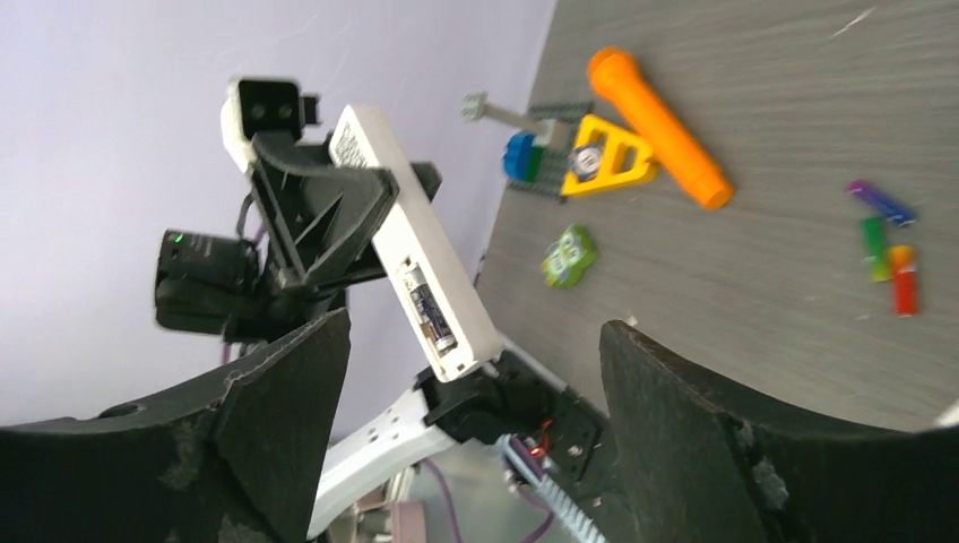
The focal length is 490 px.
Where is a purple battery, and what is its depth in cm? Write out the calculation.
Position in the image: (897, 214)
Opposite edges: (851, 183), (911, 223)
Size in pixels = √((911 − 851)² + (223 − 183)²) = 72 px
Physical size ≈ 4.4 cm
Depth = focal length × physical size / size in pixels = 490 × 4.4 / 72 = 29.9 cm
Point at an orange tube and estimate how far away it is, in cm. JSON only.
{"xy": [621, 87], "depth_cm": 49.3}
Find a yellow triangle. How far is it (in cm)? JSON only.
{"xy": [601, 132], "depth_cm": 55.8}
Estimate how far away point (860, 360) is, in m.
0.316
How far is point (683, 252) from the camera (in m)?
0.446
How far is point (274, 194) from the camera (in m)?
0.278
